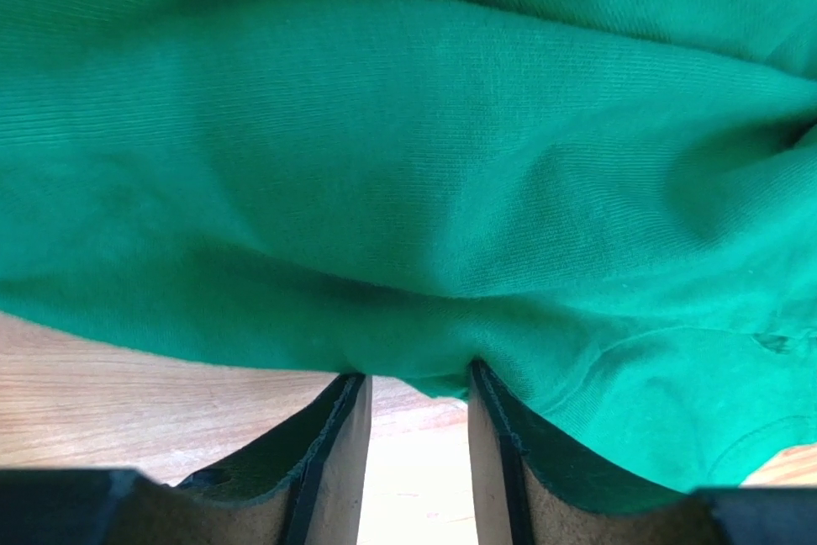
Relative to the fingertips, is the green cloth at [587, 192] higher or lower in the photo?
In the photo, the green cloth at [587, 192] appears higher than the fingertips.

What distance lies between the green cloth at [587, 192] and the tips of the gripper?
6.8 cm in a straight line.

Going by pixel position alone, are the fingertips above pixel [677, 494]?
Yes.

